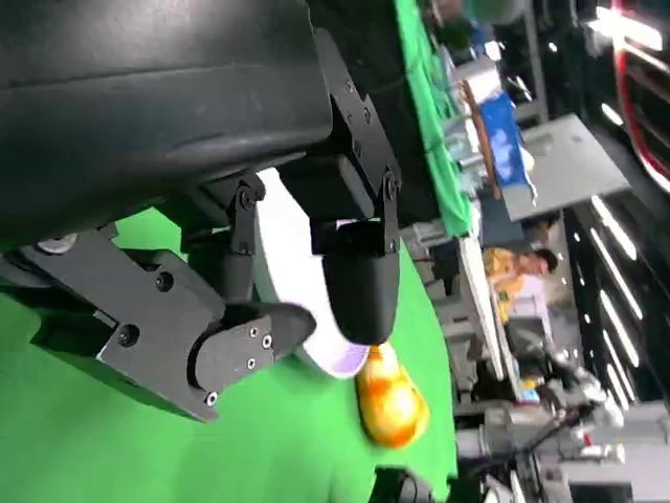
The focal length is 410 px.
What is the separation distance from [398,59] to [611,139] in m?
6.141

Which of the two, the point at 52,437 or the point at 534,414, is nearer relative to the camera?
the point at 52,437

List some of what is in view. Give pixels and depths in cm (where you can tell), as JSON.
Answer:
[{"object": "seated person", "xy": [518, 267]}, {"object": "plate", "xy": [289, 283], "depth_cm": 31.3}]

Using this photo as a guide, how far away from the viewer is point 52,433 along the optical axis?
13.8 centimetres

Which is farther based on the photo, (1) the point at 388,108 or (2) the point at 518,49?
(2) the point at 518,49

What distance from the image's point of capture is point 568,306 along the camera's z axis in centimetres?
555.0

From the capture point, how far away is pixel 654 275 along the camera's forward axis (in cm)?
507.1

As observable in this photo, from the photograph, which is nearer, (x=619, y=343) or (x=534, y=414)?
(x=534, y=414)

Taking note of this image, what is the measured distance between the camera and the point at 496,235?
1.885 metres

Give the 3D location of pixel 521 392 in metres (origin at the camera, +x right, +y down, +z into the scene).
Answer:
(1.192, 0.922, 2.700)

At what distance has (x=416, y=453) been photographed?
19.19 inches

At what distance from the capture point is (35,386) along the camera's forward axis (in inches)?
5.41

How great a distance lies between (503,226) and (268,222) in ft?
5.681

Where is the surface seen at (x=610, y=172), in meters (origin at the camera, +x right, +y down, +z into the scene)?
(0.860, -0.258, 1.301)

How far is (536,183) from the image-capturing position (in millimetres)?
1403

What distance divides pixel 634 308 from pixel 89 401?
6448mm

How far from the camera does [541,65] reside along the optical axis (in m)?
5.704

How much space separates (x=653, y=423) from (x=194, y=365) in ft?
9.408
